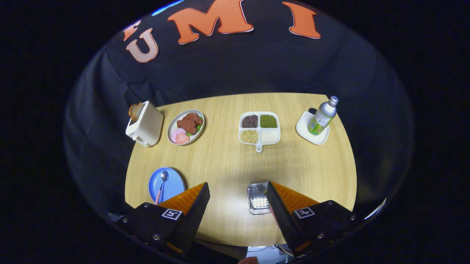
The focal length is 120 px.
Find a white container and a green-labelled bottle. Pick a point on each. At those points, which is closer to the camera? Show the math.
White container: at (276, 130), depth ≈ 44.0 cm
Green-labelled bottle: at (325, 114), depth ≈ 27.9 cm
Comparison: 27.9 < 44.0
Closer to the camera: green-labelled bottle
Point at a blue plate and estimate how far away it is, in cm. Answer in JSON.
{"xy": [173, 186], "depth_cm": 38.2}
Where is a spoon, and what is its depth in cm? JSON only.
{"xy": [163, 173], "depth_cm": 40.7}
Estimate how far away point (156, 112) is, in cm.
54.9
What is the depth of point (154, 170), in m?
0.444
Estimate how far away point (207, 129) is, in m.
0.519
